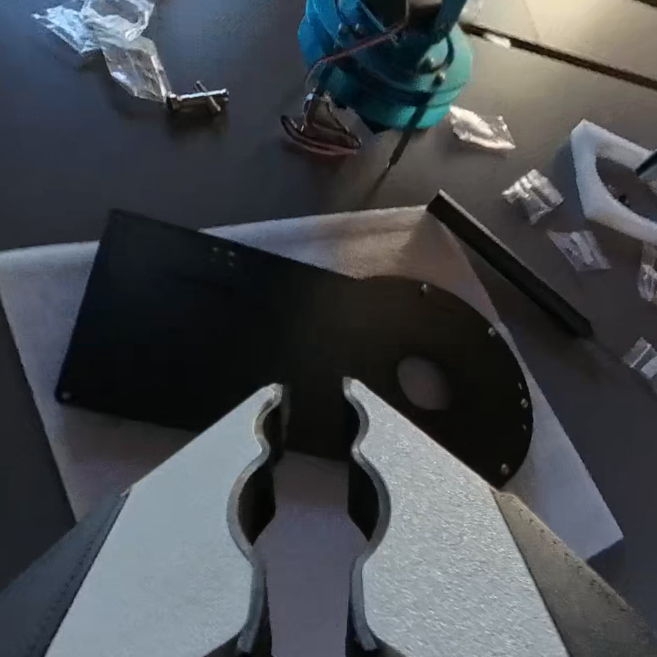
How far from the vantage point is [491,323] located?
418 millimetres

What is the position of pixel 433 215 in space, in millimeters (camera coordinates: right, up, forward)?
(80, 81, 453)

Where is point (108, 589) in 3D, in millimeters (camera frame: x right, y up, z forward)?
(-31, -36, 72)

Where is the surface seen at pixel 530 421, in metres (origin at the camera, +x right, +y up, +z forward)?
(0.134, -0.063, 0.366)

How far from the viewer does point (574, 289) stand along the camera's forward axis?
0.480m

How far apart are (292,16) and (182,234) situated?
27.4cm

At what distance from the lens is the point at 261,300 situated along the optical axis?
34.1 centimetres

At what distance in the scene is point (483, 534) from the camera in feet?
0.271

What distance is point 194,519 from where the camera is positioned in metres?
0.085

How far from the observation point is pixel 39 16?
0.408 m

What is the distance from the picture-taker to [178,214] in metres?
0.368

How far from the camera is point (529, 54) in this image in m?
0.658

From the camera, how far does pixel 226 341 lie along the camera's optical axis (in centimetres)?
31.6
